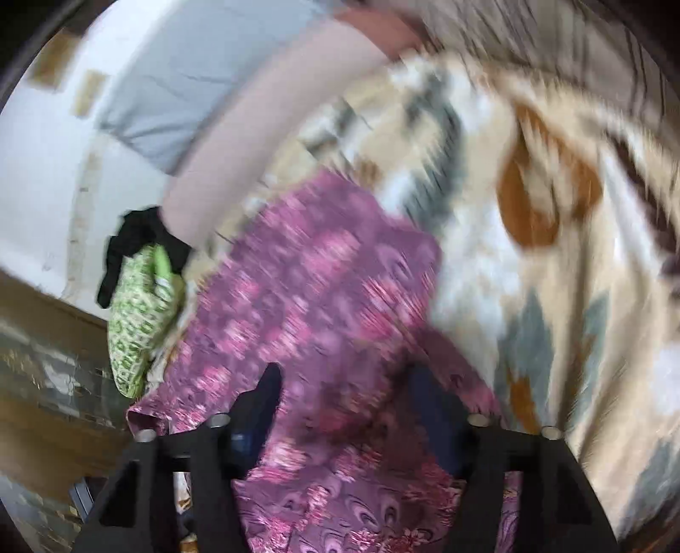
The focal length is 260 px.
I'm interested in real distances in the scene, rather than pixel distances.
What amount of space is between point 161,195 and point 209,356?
67.6 centimetres

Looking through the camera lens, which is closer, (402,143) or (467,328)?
(467,328)

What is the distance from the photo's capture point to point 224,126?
0.42 metres

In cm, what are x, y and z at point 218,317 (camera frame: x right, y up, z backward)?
(-20.3, -2.6, -39.6)

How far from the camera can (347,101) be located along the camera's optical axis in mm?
360

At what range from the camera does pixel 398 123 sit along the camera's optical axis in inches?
11.37

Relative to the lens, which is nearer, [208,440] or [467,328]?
[208,440]

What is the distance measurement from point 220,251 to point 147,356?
0.42 m

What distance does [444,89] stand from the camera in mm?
237

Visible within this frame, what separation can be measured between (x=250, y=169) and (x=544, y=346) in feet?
1.76

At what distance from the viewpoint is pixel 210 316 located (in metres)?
0.41

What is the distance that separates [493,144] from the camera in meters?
0.19

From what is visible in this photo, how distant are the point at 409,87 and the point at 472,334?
0.39 meters

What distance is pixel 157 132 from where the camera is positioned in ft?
1.41

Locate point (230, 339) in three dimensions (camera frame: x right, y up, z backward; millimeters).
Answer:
(-164, -55, -356)

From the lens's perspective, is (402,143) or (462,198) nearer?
(462,198)

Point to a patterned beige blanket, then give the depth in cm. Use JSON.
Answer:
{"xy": [553, 264], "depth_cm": 12.9}

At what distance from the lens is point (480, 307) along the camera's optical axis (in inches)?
6.39
